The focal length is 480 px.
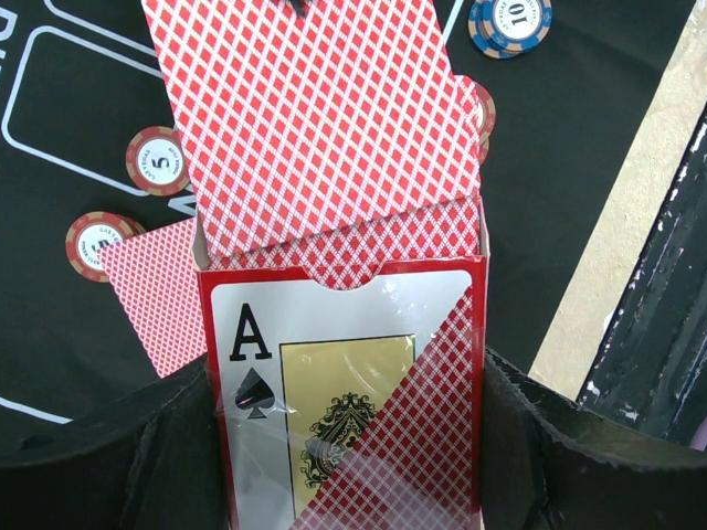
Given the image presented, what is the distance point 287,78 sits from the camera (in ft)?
0.33

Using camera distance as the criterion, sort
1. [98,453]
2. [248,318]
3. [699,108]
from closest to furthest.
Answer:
[98,453] < [248,318] < [699,108]

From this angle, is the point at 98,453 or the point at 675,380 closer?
the point at 98,453

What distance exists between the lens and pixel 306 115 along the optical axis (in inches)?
4.03

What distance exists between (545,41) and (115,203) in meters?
0.27

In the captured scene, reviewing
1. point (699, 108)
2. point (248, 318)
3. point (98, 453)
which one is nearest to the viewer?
point (98, 453)

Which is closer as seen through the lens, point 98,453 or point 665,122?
point 98,453

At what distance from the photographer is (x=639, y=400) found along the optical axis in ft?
0.96

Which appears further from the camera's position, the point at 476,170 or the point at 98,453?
the point at 476,170

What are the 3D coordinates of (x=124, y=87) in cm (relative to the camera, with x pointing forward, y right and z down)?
(28.1, -13.2, -10.2)

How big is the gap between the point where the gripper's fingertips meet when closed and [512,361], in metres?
0.18

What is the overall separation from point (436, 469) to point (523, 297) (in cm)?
20.8

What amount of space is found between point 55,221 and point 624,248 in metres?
0.35

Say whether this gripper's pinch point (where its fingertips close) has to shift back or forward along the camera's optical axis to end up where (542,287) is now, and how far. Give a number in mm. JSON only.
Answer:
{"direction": "forward", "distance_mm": 141}

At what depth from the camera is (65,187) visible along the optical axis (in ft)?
0.94

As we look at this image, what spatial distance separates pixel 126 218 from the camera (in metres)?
0.28

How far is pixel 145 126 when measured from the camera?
0.28 m

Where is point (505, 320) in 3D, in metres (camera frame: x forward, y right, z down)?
(0.292, 0.096, 0.035)

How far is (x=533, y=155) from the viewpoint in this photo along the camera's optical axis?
11.04 inches

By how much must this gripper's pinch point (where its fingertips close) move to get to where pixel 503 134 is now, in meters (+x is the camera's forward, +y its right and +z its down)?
(0.131, 0.089, -0.104)

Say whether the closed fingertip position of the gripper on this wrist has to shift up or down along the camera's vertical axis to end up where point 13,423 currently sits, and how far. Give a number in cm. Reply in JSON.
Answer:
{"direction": "down", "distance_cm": 7.4}

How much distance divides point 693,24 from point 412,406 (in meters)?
0.30

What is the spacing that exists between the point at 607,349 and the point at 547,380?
0.04 m

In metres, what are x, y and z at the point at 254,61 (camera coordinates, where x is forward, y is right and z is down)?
(0.100, -0.020, -0.042)

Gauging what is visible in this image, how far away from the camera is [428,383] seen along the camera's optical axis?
0.360ft

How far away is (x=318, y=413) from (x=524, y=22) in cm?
25.1

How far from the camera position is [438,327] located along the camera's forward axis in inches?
4.24
